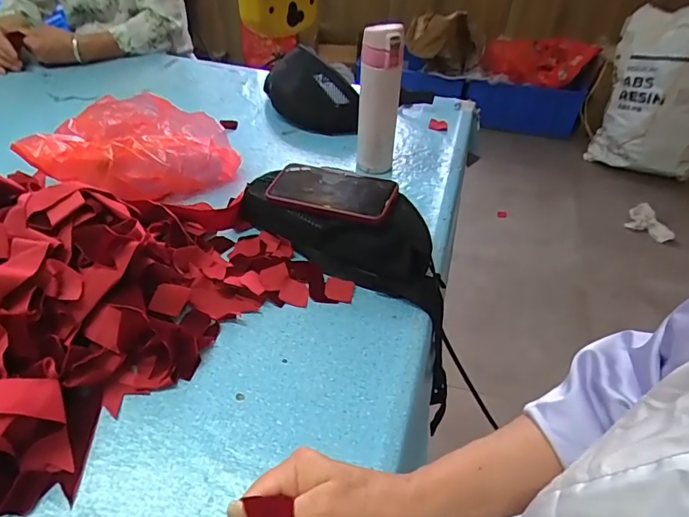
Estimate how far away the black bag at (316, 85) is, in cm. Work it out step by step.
Opposite edges: (272, 66), (357, 130)
True size ≈ 19.9 cm
Size in pixels = √((357 − 272)² + (130 − 66)²) = 106 px
Focal length ≈ 470 px
Distance = focal length × true size / size in pixels = 470 × 19.9 / 106 = 88.2 cm
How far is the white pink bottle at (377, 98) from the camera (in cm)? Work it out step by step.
Opposite edges: (384, 23), (375, 174)
True size ≈ 22.8 cm
Size in pixels = √((384 − 375)² + (174 − 23)²) = 151 px
Distance = focal length × true size / size in pixels = 470 × 22.8 / 151 = 71.0 cm
